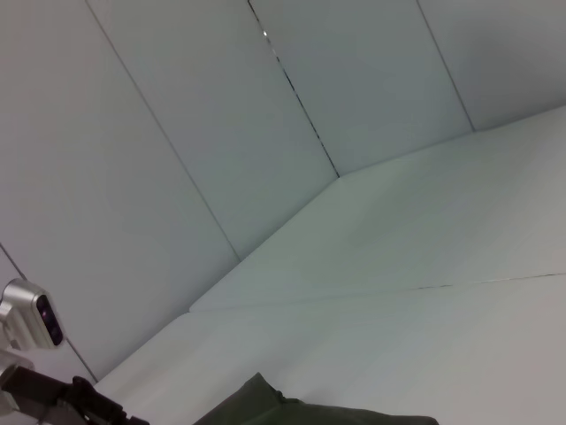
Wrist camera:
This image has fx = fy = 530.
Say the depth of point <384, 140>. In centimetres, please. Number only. 128.5
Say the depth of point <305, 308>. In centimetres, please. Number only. 76.4
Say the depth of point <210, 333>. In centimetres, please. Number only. 87.8
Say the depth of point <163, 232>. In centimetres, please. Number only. 110.3
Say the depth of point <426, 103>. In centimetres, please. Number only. 116.4
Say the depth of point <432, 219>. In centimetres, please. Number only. 82.9
